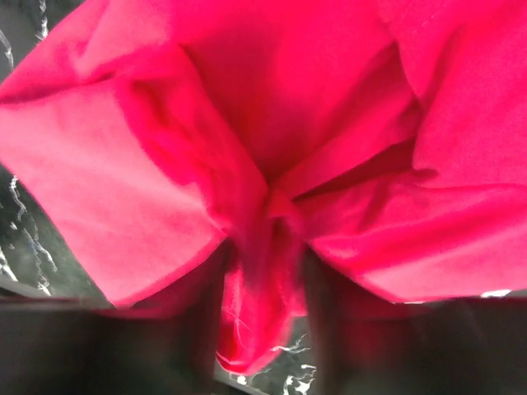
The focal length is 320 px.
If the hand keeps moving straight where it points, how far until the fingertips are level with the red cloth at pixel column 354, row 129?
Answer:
Around 0.5 in.
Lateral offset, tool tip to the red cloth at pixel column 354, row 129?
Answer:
1.3 in right.
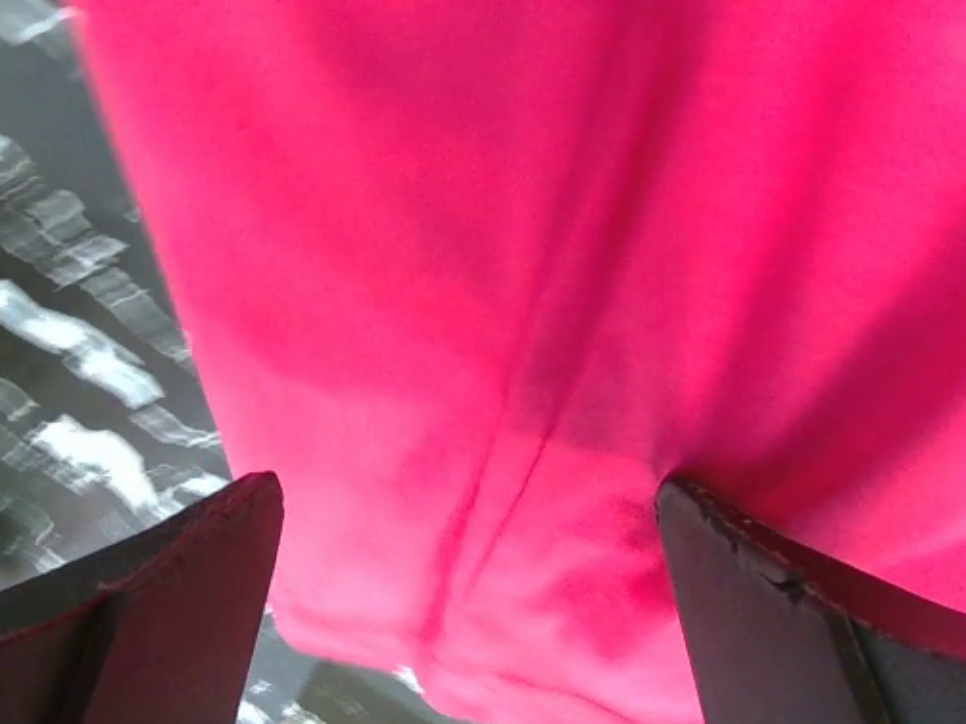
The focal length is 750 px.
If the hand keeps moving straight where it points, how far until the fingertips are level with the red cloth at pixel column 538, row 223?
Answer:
Around 0.7 in.
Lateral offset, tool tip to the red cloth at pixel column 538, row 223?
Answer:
0.5 in right.
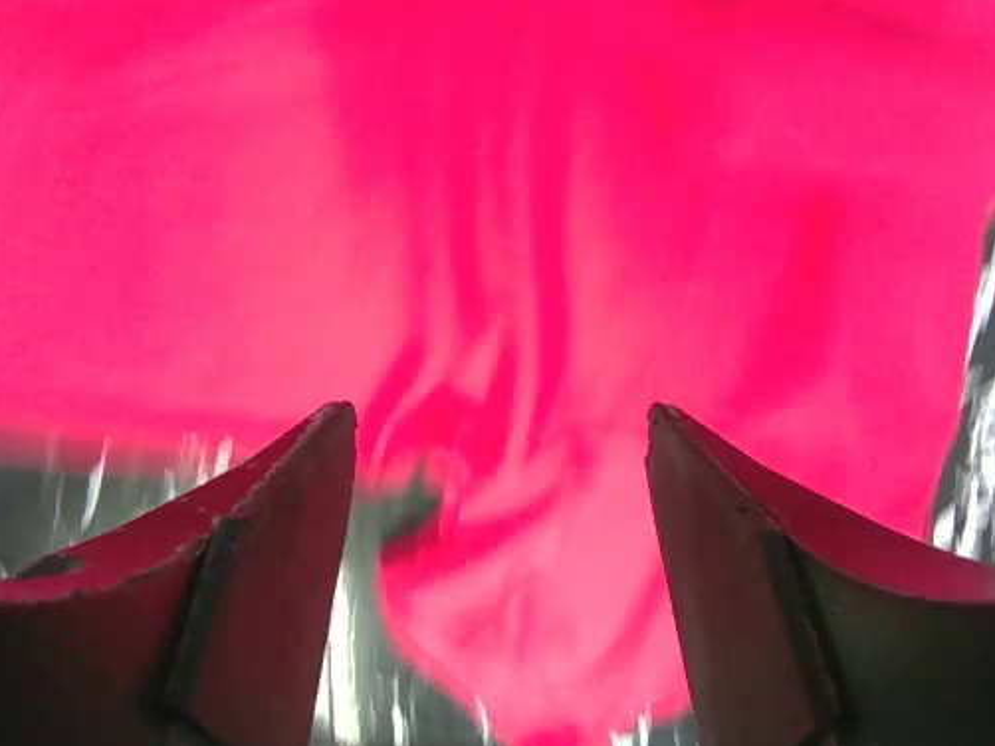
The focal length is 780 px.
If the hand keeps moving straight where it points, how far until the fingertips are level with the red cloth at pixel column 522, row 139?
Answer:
Around 5.0 in.
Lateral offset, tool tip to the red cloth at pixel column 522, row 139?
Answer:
0.3 in right.
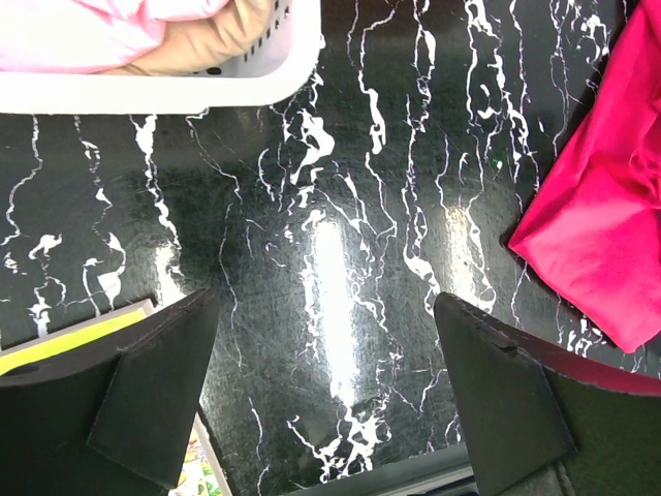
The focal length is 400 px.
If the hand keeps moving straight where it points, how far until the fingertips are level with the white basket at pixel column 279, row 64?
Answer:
Around 5.3 in.
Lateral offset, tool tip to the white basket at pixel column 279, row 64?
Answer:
1.1 in left.
